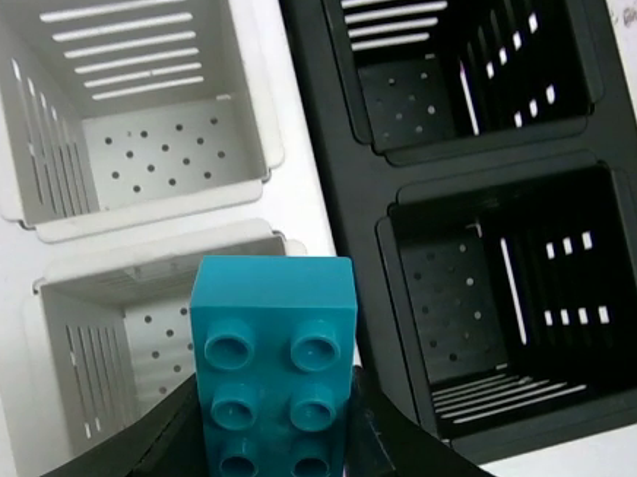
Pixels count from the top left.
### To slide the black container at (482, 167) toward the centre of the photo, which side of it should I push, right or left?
right

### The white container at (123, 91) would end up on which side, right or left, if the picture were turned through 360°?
left

